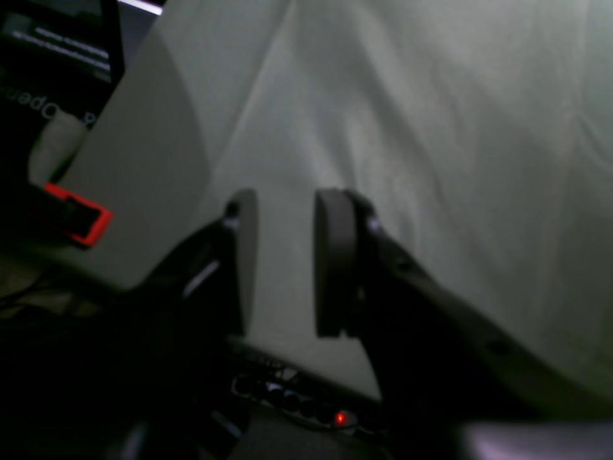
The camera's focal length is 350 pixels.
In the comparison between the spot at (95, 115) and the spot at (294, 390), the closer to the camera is the spot at (294, 390).
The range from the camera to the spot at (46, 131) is 275 millimeters.
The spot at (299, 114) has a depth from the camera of 274 millimeters.
